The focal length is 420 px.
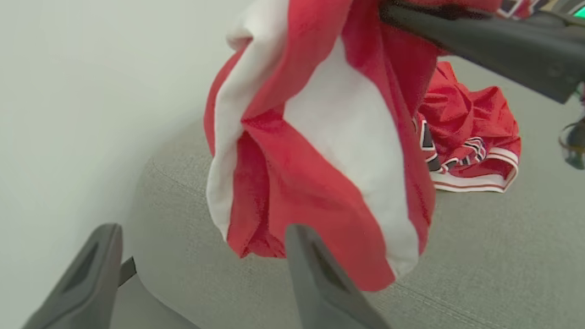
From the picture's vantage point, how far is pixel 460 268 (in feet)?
1.319

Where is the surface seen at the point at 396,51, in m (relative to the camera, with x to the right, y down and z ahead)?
(0.043, -0.047, 0.187)

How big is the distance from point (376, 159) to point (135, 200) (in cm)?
44.9

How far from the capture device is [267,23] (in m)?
0.139

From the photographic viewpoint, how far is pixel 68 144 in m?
0.525

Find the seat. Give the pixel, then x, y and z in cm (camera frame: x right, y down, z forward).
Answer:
(500, 291), at (17.8, 11.0, 39.0)

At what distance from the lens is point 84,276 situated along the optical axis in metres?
0.080

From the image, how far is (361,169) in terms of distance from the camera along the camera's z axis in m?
0.170

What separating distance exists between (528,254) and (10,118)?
1.830 ft

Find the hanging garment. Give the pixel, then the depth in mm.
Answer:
(322, 97), 167 mm

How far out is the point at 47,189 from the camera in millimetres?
518

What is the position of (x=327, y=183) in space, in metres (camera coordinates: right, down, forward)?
(0.013, 0.007, 0.162)

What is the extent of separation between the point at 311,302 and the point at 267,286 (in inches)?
14.87

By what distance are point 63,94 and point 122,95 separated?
0.321ft

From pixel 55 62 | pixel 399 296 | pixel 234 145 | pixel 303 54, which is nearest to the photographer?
pixel 303 54

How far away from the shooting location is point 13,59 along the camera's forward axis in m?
0.417

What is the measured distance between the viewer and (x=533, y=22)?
17.5cm

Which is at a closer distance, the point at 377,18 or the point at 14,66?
the point at 377,18

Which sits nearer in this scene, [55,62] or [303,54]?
[303,54]
